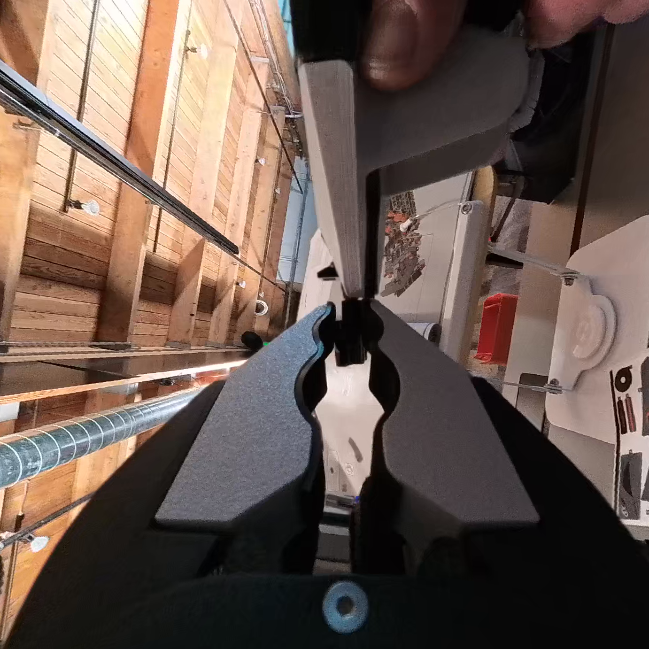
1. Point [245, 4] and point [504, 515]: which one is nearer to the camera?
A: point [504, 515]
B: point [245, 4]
A
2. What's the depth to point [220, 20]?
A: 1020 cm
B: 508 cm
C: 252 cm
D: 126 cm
B
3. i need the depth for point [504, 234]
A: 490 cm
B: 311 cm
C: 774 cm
B
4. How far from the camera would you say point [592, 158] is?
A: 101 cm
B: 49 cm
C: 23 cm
B
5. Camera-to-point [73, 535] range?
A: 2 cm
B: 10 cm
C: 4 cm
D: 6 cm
D
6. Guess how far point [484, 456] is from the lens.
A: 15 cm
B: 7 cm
B
